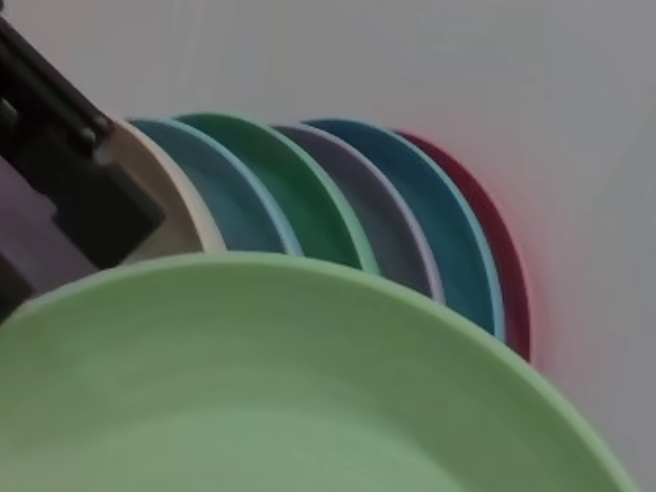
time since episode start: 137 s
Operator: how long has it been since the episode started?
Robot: it's been 137 seconds since the episode started.
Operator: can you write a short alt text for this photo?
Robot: a row of colourful plates standing against a pale grey background, with part of a dark gripper at the left edge.
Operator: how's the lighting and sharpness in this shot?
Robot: it's fairly dim and a bit soft, with muted light and not much fine detail.
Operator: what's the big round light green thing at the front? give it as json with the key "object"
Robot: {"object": "plate"}
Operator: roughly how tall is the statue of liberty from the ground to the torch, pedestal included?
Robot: about 93 metres
Operator: Depth of the plate at 244,473 from the viewer in cm?
Robot: Approx. 30.2 cm
